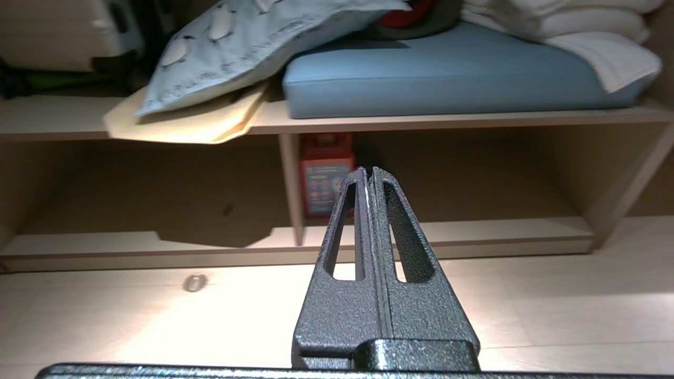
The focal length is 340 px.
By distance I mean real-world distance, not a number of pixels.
spatial distance the point at (53, 337) to the point at (279, 155) - 78.0 cm
the point at (150, 200) camera distance - 105.0 cm
the point at (276, 248) z-depth - 89.9 cm
range to the point at (279, 155) - 120.9 cm
